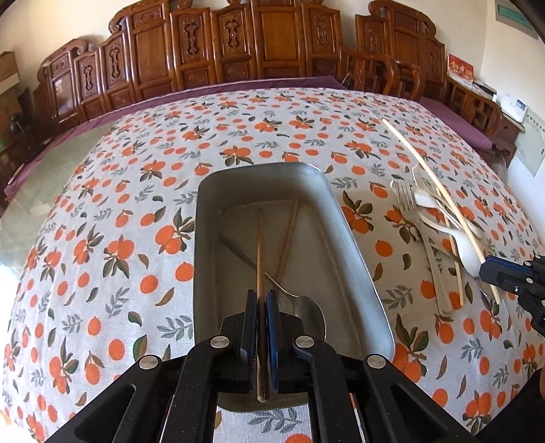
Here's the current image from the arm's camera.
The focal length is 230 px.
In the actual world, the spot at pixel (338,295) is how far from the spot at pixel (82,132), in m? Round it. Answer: Approx. 1.40 m.
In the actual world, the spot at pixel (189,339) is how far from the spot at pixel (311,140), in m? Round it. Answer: Approx. 0.34 m.
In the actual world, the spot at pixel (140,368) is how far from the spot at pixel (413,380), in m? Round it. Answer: Approx. 0.20 m.
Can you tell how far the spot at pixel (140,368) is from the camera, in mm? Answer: Approx. 55 mm.
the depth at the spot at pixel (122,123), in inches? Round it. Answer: Approx. 20 in.
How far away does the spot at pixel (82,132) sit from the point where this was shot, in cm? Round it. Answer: Approx. 86 cm.
